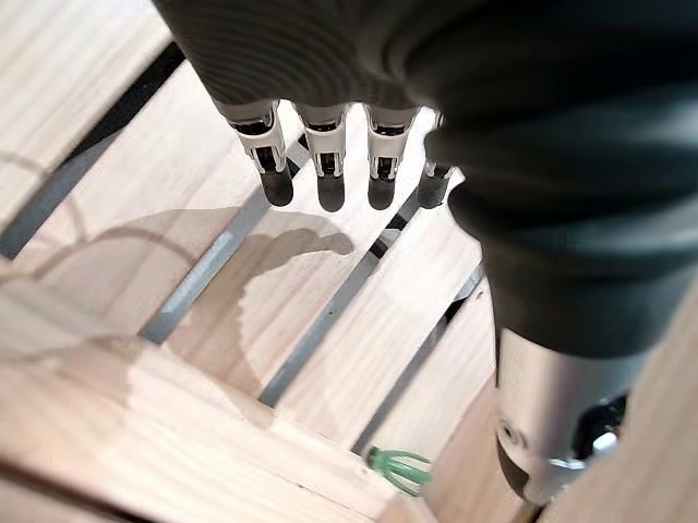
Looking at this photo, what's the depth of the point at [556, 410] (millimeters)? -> 59 millimeters
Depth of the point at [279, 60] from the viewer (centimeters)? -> 6.3 centimeters
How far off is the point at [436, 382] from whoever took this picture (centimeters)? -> 24.4 centimeters
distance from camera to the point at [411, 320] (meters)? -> 0.232 meters
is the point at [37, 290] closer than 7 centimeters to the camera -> no
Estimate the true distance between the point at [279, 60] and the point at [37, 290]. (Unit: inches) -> 5.9 inches
